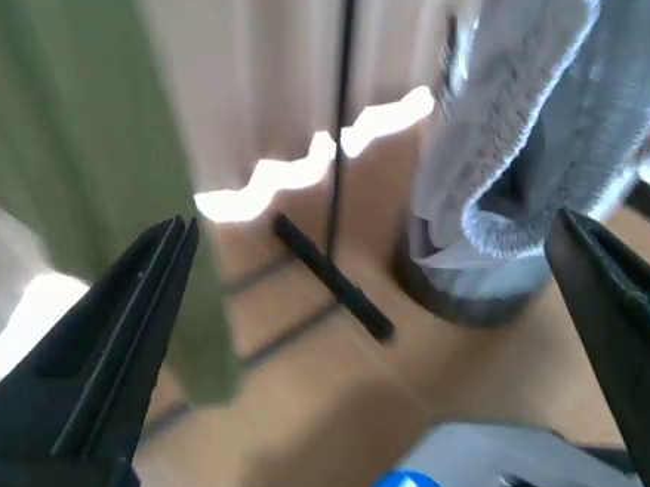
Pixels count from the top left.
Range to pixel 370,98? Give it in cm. 110.7 cm
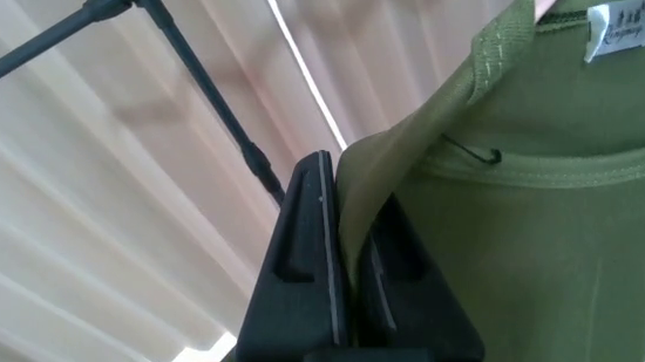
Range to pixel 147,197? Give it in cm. 84.6 cm
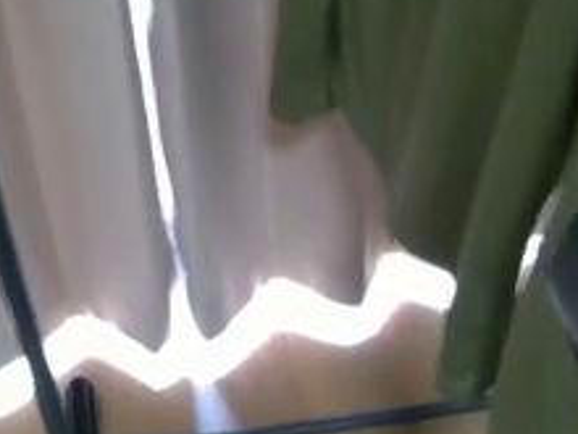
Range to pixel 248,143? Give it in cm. 84.4 cm
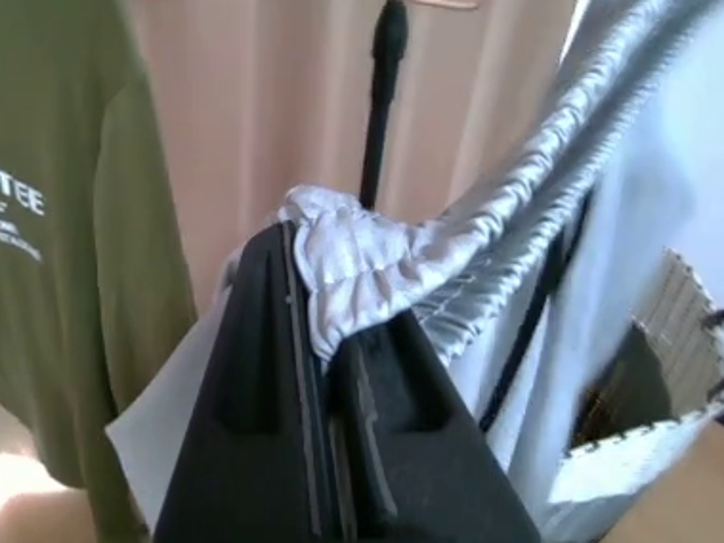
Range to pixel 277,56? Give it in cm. 78.6 cm
